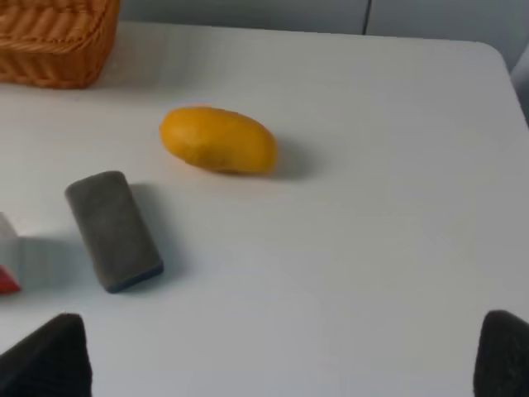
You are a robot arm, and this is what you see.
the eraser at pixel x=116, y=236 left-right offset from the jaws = 0.126 metres to the left
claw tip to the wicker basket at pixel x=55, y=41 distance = 0.450 metres
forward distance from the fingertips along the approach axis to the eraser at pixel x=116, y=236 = 0.279 metres
